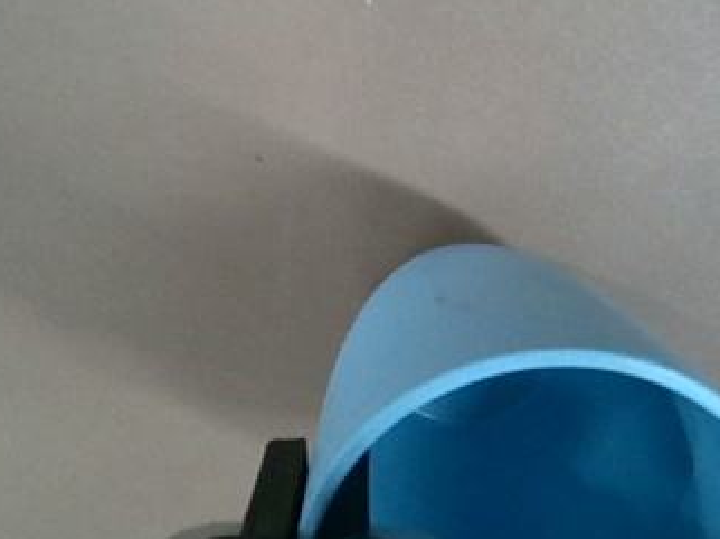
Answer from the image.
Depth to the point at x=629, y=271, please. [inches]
8.6

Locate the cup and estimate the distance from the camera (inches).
x=517, y=323, 5.4 inches

